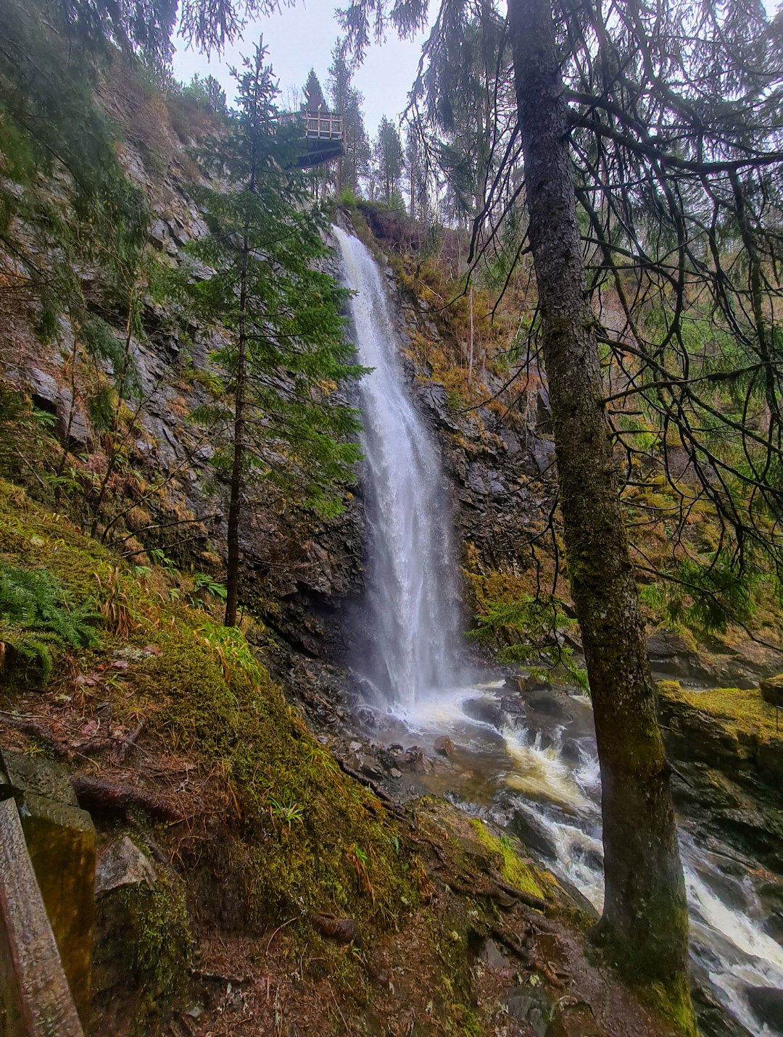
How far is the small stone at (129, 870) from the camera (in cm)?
161.8
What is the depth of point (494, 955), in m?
2.820
